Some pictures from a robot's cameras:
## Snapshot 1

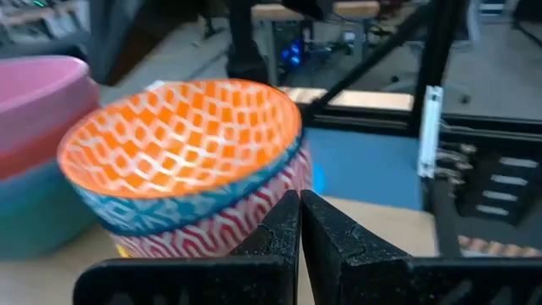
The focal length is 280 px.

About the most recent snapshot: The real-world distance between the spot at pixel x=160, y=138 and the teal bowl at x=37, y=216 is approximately 95 mm.
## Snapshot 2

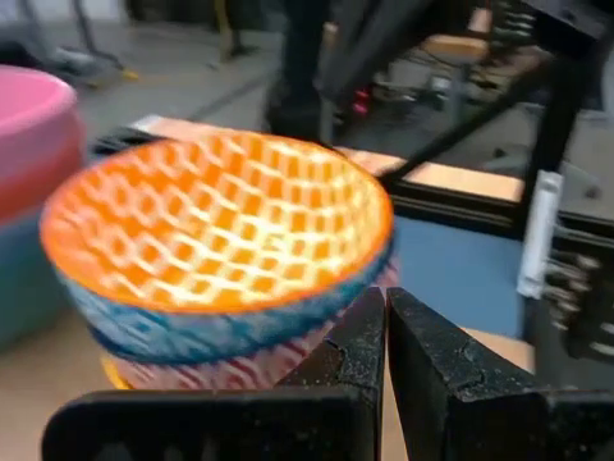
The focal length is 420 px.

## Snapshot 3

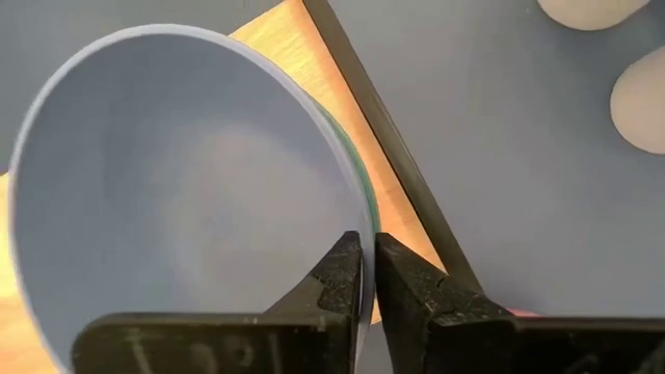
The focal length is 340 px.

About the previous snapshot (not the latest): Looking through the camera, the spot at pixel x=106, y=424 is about 37 mm away.
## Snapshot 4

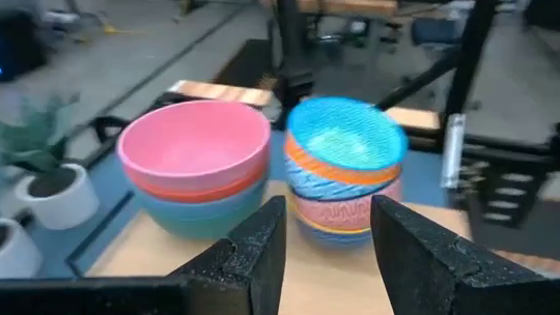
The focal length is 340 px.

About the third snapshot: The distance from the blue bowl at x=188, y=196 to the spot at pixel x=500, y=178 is 305 mm.
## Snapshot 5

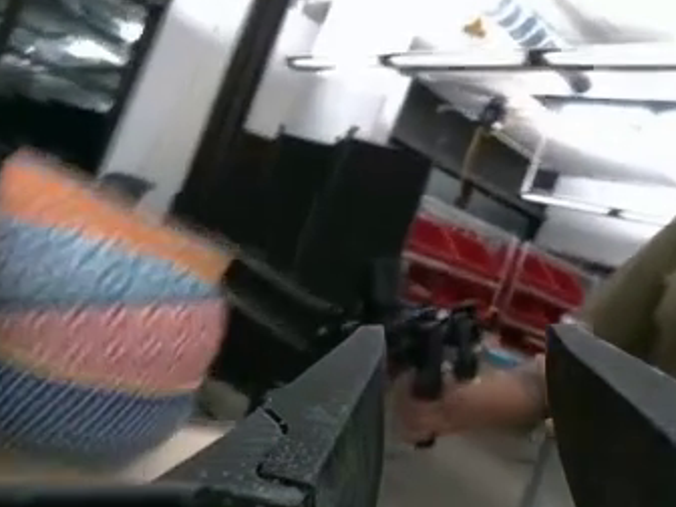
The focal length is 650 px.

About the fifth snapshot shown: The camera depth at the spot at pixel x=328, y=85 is 5121 mm.
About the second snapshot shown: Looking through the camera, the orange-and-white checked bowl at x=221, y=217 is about 213 mm away.
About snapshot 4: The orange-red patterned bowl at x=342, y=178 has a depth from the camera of 305 mm.
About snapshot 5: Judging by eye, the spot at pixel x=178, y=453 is 447 mm from the camera.
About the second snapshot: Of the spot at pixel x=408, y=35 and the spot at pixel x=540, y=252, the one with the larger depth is the spot at pixel x=540, y=252.
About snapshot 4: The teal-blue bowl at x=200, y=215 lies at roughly 331 mm from the camera.
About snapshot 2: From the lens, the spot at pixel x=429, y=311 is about 86 mm away.
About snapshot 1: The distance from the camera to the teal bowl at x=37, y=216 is 183 mm.
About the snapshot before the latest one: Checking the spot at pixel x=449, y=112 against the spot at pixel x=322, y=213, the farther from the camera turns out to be the spot at pixel x=449, y=112.
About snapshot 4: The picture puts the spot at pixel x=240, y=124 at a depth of 408 mm.
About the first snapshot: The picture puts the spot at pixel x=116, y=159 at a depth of 168 mm.
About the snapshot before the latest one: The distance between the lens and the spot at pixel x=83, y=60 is 2882 mm.
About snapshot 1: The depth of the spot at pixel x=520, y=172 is 472 mm.
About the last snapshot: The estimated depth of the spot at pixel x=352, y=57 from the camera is 5034 mm.
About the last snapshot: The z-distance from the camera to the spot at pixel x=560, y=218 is 5251 mm.
